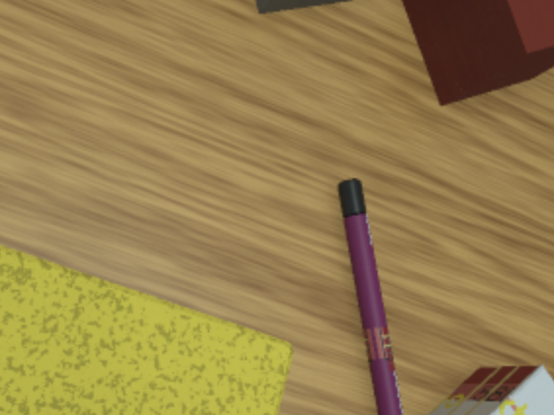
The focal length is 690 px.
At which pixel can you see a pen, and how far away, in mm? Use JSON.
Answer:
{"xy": [380, 361], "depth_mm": 267}

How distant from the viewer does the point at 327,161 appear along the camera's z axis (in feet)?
0.948

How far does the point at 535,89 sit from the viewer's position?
1.108 ft

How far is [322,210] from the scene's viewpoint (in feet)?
0.928

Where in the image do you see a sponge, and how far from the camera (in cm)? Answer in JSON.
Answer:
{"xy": [91, 404], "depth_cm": 20.1}

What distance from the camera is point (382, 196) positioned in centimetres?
29.5

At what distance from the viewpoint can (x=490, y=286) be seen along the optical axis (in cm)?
30.5

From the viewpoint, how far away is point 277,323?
0.264 meters
